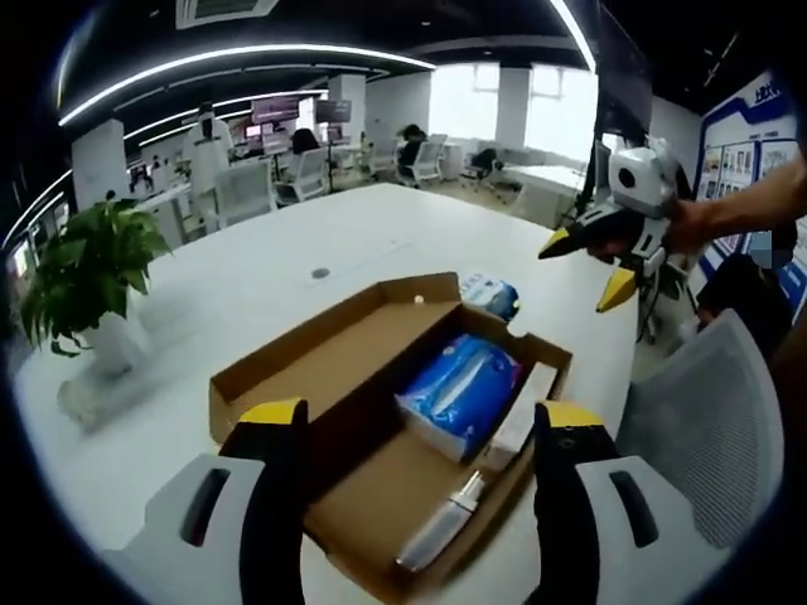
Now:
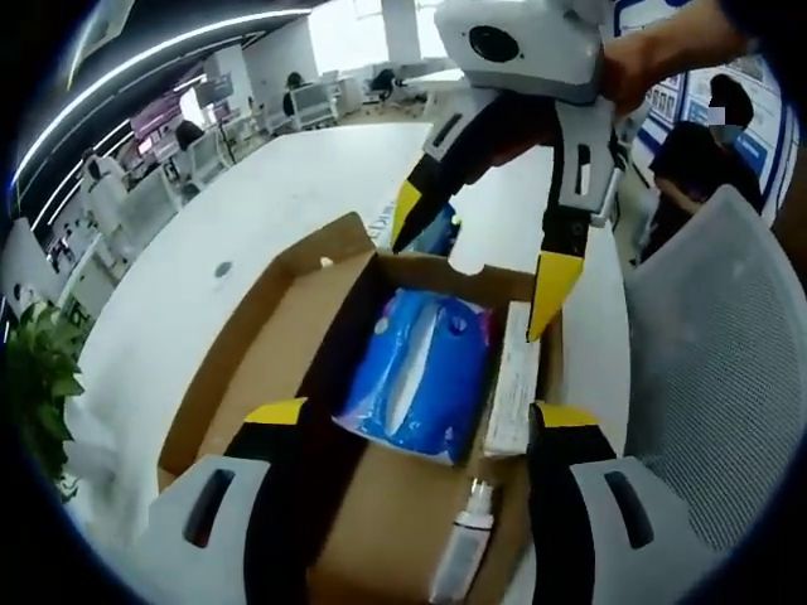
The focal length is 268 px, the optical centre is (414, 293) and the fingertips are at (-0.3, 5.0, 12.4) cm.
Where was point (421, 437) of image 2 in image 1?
[453, 421]
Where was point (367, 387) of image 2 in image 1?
[428, 382]
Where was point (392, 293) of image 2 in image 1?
[460, 334]
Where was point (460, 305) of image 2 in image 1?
[503, 356]
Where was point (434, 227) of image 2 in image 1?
[502, 301]
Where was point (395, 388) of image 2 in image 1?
[446, 389]
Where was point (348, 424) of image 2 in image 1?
[406, 401]
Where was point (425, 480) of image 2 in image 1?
[432, 466]
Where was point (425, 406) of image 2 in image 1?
[463, 404]
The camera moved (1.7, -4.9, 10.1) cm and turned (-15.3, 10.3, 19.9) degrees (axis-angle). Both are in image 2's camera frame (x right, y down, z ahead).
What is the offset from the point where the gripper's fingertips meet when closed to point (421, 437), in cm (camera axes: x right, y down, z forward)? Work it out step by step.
Same point in image 1: (453, 421)
Lens distortion: small
With the camera's turn undone = (453, 421) rotated by (15.3, -10.3, -19.9) degrees = (430, 330)
Shift in y = 330 - 437 = -107 px
Pixels from centre = 330 - 293 = 37 px
Depth = (focal length · move down - pixels from centre · move ahead) / shift = (268 · (-4.9) - 37 · 10.1) / (-107) = (-1313.2 - 373.7) / (-107) = -1686.9 / (-107) = 15.8 cm
Right of the camera ≈ 0.4 cm
Down from the camera ≈ 9.5 cm
Offset = (right, down, depth) - fingertips = (0.4, 9.5, 15.8) - (-0.3, 5.0, 12.4) = (0.7, 4.5, 3.4) cm
Between the fingers? no
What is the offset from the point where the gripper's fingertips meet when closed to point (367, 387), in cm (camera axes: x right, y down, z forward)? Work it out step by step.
Same point in image 1: (428, 382)
Lens distortion: small
With the camera's turn undone = (428, 382) rotated by (15.3, -10.3, -19.9) degrees = (397, 307)
Shift in y = 307 - 387 = -80 px
Pixels from centre = 307 - 293 = 14 px
Depth = (focal length · move down - pixels from centre · move ahead) / shift = (268 · (-4.9) - 14 · 10.1) / (-80) = (-1313.2 - 141.4) / (-80) = -1454.6 / (-80) = 18.2 cm
Right of the camera ≈ -3.4 cm
Down from the camera ≈ 6.7 cm
Offset = (right, down, depth) - fingertips = (-3.4, 6.7, 18.2) - (-0.3, 5.0, 12.4) = (-3.1, 1.7, 5.8) cm
Between the fingers? no
